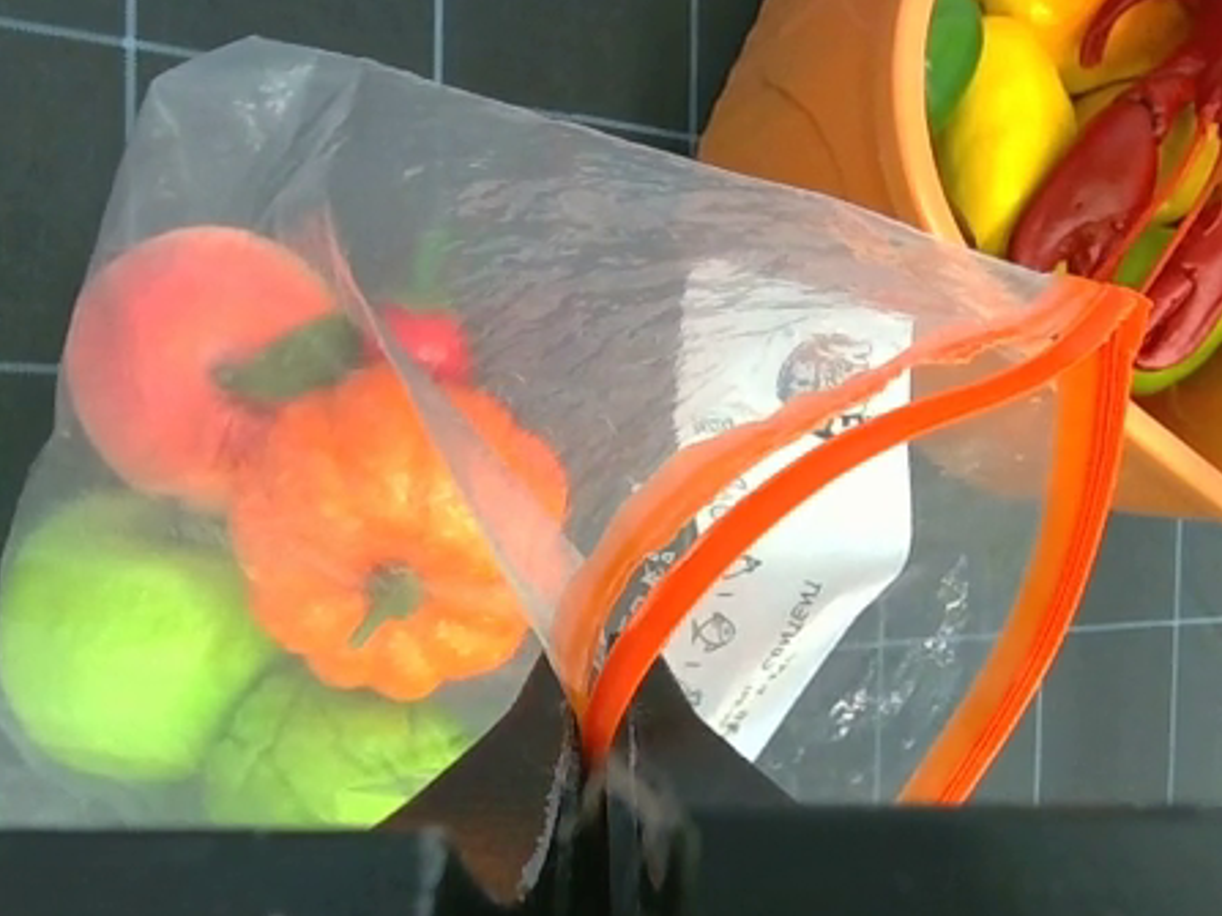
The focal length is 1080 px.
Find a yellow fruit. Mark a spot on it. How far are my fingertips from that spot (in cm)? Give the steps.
Where the fingertips would meet: pixel (604, 654), depth ~ 14.9 cm
Yellow fruit: pixel (1012, 127), depth ~ 42.3 cm
Forward = object depth - fingertip depth = 42.3 - 14.9 = 27.4 cm
Right of the fingertips ~ 15.6 cm
Down from the fingertips ~ -17.5 cm
Total distance = sqrt(forward**2 + right**2 + down**2) = sqrt(27.4**2 + 15.6**2 + (-17.5)**2) = 36.1 cm
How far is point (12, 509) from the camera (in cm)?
33.9
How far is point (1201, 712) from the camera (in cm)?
60.6
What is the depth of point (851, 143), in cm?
30.0
